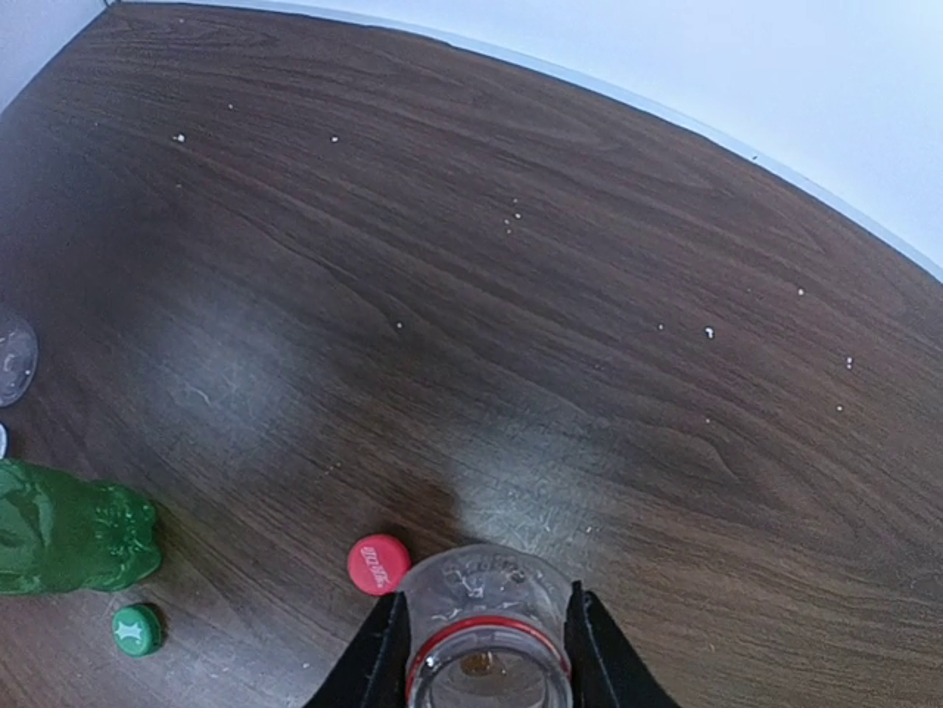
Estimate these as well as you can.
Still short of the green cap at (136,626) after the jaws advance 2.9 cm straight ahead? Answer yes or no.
Yes
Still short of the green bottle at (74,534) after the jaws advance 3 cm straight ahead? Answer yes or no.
Yes
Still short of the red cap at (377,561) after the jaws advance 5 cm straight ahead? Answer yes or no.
Yes
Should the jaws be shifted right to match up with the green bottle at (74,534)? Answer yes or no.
No
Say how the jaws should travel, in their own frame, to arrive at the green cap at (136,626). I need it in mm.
Left 188 mm; down 130 mm; forward 60 mm
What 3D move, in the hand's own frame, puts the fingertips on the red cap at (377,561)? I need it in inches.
Left 2.0 in; down 3.6 in; forward 3.9 in
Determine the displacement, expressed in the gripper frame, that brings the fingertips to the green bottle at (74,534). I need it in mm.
Left 176 mm; down 48 mm; forward 48 mm
